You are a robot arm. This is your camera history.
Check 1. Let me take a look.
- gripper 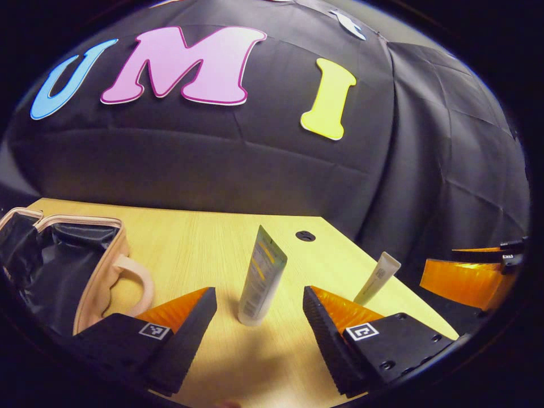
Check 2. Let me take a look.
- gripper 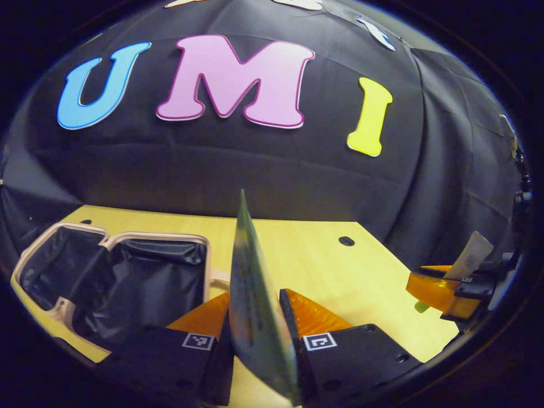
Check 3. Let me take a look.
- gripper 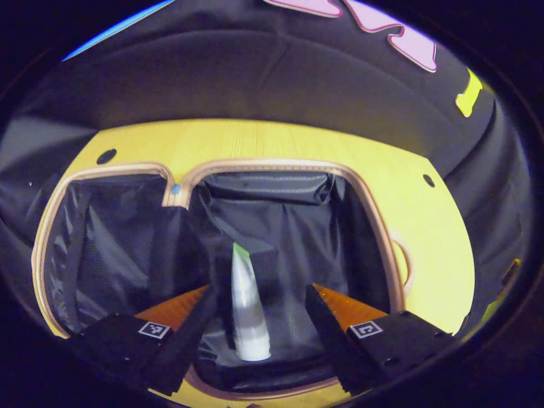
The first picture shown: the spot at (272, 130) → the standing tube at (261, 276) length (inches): 15.4
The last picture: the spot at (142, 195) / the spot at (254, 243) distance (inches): 7.0
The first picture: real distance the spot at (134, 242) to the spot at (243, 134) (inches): 14.8
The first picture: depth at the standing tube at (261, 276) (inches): 6.1
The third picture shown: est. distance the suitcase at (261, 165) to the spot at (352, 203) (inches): 5.5
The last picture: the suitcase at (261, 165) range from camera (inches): 9.4
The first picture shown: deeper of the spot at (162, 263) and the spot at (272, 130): spot at (272, 130)
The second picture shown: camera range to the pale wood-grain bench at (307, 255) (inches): 18.0
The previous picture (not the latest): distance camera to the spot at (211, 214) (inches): 20.6
